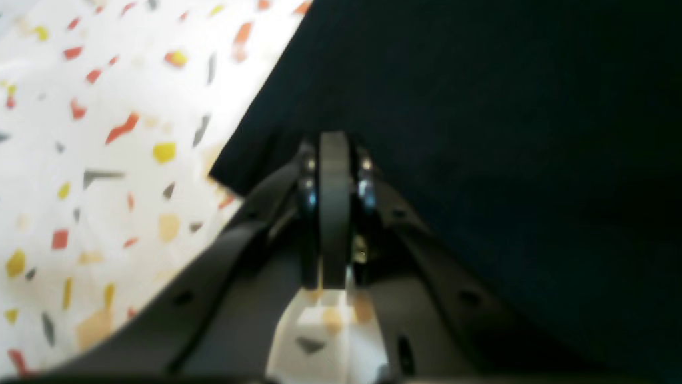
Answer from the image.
Which has the lower depth value, pixel (x=625, y=128) or pixel (x=383, y=287)?
A) pixel (x=625, y=128)
B) pixel (x=383, y=287)

B

The fabric at (x=531, y=103) to pixel (x=625, y=128), how far?
A) 0.7cm
B) 5.6cm
C) 1.5cm
D) 2.8cm

D

depth of the fabric at (x=531, y=103)
A) 5.7cm
B) 26.6cm
C) 57.2cm
D) 12.3cm

D

how far pixel (x=231, y=150) from pixel (x=513, y=45)
A) 22.3cm
B) 43.3cm
C) 11.5cm
D) 84.2cm

C

does pixel (x=659, y=20) sit further than 20cm away from the lens
A) No
B) Yes

A

Determine whether pixel (x=231, y=150) is positioned at a distance of less than 20cm from the camera.
A) No
B) Yes

B

What depth would a depth sensor at the camera report for pixel (x=153, y=48)?
A) 34.3cm
B) 17.1cm
C) 138.1cm
D) 68.8cm

B

Would you say pixel (x=513, y=45) lies more than 6cm from where the camera is?
A) No
B) Yes

B

